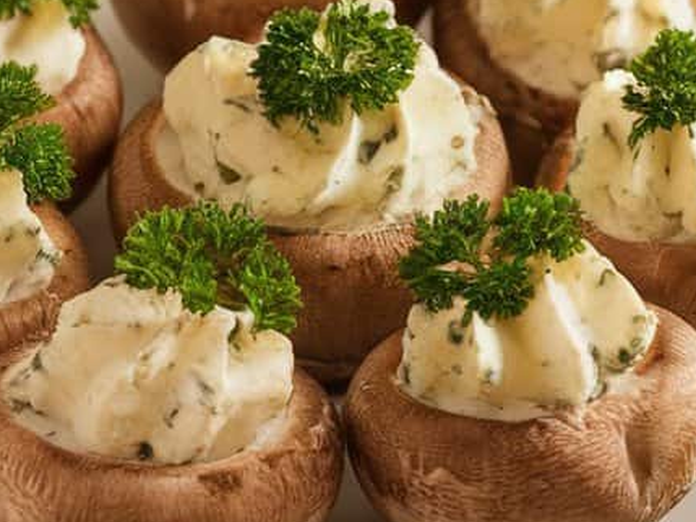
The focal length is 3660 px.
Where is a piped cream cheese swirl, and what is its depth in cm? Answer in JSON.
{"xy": [320, 158], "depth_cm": 51.7}
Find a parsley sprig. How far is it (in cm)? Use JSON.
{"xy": [211, 263], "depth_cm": 49.5}
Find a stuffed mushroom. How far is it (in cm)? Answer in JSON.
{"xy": [317, 158], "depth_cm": 51.7}
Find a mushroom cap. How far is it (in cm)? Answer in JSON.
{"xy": [313, 256], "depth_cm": 51.5}
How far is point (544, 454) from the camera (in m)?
0.482
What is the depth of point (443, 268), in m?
0.495
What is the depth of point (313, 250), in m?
0.515
